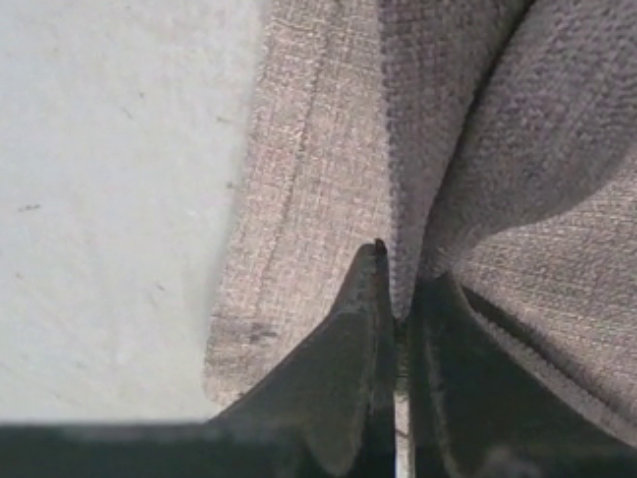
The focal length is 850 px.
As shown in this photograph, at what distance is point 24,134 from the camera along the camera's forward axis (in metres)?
0.197

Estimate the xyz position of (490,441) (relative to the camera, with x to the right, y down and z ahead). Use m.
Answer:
(0.014, 0.017, 0.071)

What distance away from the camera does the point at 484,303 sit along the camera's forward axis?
0.178 m

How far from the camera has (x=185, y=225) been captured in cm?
20.3

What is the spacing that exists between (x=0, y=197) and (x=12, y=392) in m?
0.113

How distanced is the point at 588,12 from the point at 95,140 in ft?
0.389

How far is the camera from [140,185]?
197 millimetres

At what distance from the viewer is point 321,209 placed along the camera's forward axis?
0.182 m

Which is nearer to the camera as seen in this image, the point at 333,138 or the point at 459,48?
the point at 459,48

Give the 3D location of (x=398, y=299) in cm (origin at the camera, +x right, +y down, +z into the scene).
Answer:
(1.1, 0.8, 11.2)

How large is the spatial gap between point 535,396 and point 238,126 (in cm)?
10.6

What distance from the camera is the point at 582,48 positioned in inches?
4.29

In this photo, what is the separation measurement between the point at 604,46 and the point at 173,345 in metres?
0.170

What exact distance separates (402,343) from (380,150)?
0.069 metres

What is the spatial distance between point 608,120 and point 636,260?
0.162 ft

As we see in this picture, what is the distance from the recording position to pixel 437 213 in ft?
0.424

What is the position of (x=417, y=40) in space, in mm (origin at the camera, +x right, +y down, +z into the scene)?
(13, -25, 104)

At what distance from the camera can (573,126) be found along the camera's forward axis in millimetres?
118

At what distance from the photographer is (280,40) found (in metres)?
0.149
